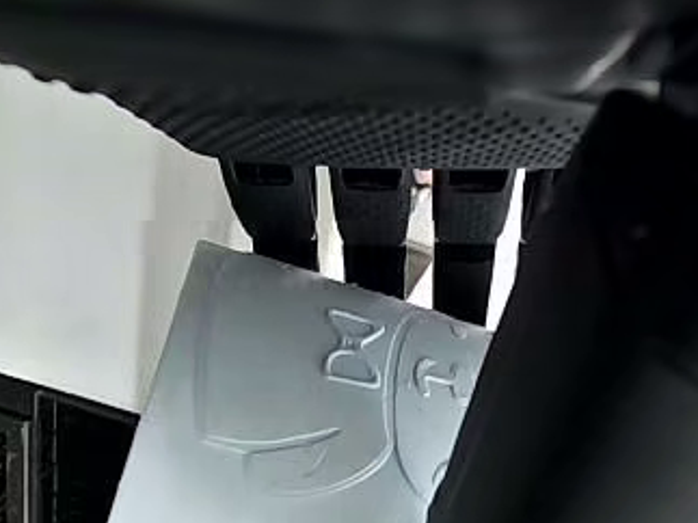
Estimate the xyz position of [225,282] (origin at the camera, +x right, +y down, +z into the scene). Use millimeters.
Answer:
(-22, 4, 124)

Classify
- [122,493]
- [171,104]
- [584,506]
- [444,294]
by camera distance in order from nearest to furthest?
1. [584,506]
2. [171,104]
3. [122,493]
4. [444,294]

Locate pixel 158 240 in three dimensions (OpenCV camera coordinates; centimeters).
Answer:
(-8.1, -0.8, 29.4)

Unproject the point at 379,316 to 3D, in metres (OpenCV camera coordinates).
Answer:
(0.006, 0.011, 0.125)

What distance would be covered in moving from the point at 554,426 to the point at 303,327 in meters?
0.081

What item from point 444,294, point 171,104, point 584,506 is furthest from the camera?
point 444,294

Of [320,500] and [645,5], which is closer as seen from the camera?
[645,5]

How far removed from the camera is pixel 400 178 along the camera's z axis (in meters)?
0.125

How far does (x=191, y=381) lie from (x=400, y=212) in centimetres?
5.3

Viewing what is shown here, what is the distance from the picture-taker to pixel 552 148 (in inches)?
3.13

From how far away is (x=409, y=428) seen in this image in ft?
0.375

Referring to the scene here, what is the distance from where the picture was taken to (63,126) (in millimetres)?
294

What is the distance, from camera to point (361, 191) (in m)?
0.128

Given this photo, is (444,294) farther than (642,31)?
Yes

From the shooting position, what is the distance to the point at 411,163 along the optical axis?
3.63 inches

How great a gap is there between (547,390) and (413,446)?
2.89 inches

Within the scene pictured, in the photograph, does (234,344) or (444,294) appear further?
(444,294)

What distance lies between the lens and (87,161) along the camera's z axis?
0.295 m

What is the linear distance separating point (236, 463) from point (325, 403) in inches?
0.72

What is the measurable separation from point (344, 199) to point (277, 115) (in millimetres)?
47

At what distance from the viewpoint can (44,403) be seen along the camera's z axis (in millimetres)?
338

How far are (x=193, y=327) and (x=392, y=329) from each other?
3.6 cm

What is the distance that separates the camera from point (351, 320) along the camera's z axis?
0.404 feet
